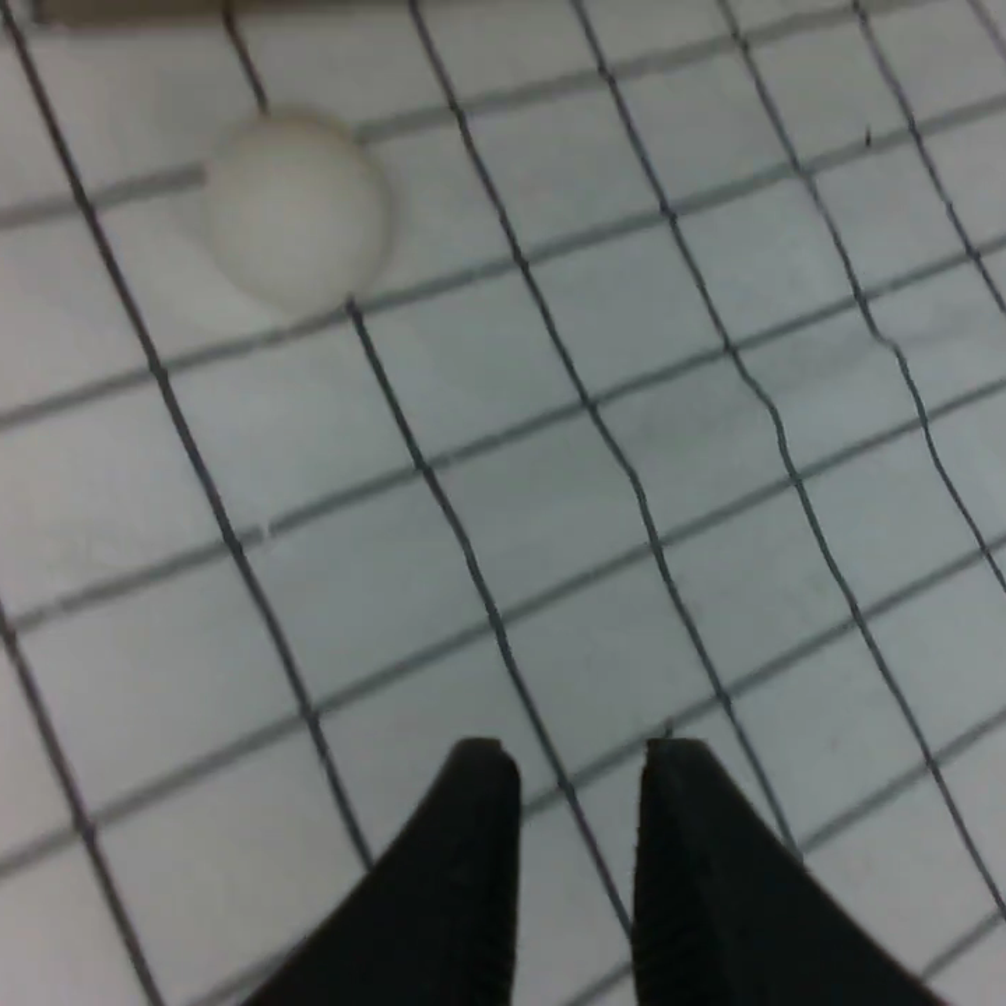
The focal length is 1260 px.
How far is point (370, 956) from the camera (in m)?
0.080
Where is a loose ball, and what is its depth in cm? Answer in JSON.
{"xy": [295, 211], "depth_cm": 27.1}
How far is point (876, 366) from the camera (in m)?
0.363
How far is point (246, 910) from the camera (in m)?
0.258
